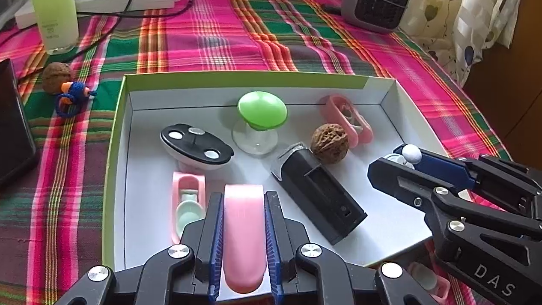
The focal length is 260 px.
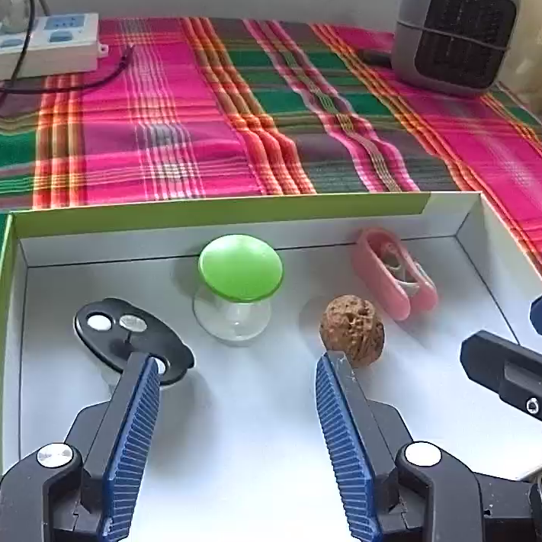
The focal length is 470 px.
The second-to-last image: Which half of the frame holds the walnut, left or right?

left

